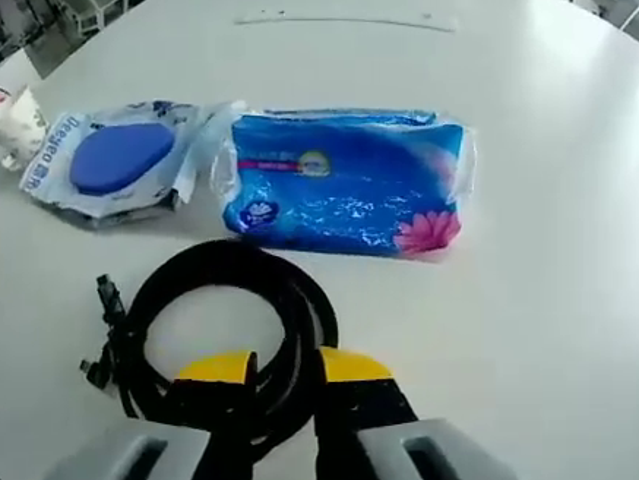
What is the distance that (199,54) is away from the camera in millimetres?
290

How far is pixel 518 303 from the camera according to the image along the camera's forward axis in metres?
0.136

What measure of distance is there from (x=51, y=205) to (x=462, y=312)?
1.021 feet

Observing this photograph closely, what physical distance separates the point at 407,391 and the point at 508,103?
24.2 centimetres

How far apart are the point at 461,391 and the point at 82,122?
369 mm

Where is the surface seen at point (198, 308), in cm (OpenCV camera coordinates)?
(-6.1, 3.6, 14.7)

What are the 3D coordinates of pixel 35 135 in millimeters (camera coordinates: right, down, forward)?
(-272, -97, 191)

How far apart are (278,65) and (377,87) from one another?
100mm

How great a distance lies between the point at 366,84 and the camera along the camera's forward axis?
231 mm

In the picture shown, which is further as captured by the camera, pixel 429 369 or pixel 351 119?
pixel 351 119

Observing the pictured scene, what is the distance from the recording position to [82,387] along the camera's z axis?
122mm

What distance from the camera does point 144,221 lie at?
17.6 centimetres

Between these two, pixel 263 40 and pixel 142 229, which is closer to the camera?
pixel 142 229

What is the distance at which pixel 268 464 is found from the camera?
108 millimetres

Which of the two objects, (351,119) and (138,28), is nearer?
(351,119)

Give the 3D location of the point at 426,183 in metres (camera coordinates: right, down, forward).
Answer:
(0.059, -0.029, 0.160)

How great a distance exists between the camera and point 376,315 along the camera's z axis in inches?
5.58

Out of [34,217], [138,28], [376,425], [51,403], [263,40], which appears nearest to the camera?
[376,425]

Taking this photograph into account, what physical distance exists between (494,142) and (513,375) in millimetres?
156

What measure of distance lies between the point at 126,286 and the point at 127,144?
12.3 centimetres

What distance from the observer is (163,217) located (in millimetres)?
176

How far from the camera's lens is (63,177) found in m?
0.199

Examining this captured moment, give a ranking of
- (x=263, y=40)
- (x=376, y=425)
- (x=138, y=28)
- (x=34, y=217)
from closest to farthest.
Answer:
(x=376, y=425) < (x=34, y=217) < (x=263, y=40) < (x=138, y=28)
